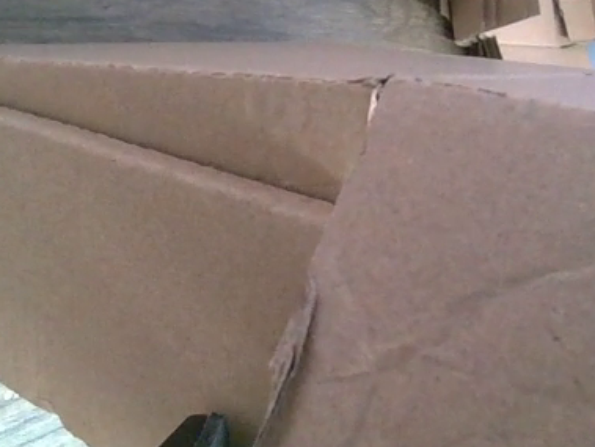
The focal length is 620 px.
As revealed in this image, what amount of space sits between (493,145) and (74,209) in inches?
2.99

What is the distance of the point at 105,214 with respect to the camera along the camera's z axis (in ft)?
0.338

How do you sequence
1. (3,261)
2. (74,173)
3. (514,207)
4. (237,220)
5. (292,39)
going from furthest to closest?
(292,39)
(3,261)
(74,173)
(237,220)
(514,207)

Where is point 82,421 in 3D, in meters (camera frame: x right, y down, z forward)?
(-0.044, 0.041, 0.127)

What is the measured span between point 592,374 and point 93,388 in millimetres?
96

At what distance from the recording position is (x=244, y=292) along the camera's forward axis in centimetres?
8.4

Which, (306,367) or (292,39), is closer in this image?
(306,367)

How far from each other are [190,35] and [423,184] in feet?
0.922

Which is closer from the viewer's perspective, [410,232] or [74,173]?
[410,232]

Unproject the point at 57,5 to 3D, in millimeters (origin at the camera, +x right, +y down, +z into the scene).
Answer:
(-104, -95, 269)

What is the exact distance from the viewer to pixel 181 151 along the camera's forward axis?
0.313ft

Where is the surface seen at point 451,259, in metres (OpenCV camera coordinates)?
(0.015, 0.004, 0.062)

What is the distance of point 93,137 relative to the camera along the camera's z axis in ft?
0.348

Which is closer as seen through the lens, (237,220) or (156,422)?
(237,220)

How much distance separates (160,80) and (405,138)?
0.150 feet

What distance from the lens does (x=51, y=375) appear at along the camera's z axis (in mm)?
132

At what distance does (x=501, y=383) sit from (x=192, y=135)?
5.8 cm

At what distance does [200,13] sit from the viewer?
32.6cm

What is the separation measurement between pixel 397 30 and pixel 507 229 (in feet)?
1.427

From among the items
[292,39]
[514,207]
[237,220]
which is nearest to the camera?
[514,207]

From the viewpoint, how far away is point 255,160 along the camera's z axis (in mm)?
85

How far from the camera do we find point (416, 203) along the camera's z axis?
65 millimetres

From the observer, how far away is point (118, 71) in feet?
0.339
